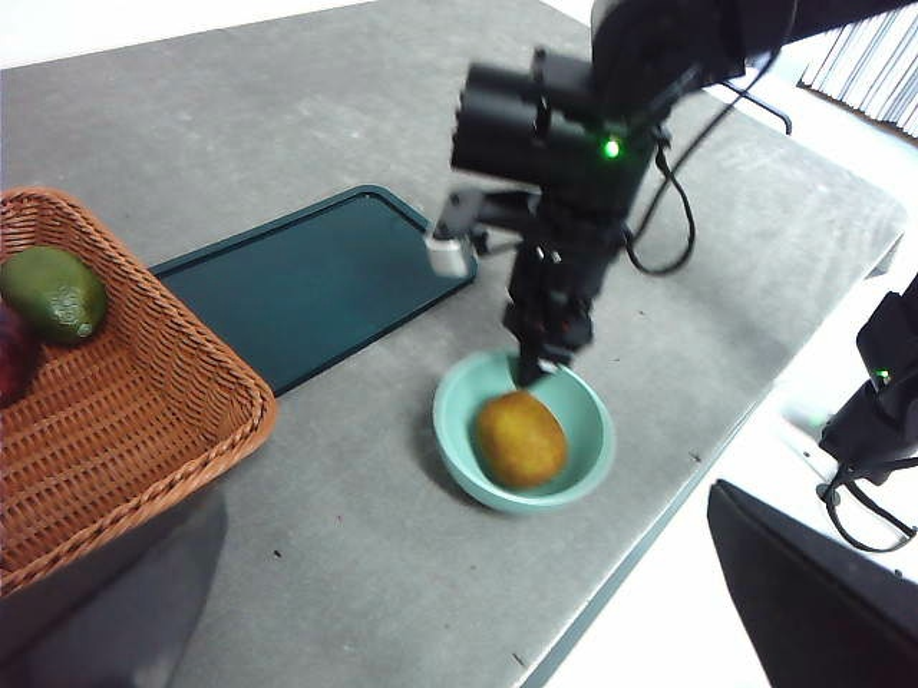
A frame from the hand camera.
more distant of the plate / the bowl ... The plate.
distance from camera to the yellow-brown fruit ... 44.0cm.
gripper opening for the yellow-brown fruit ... 6.0cm.
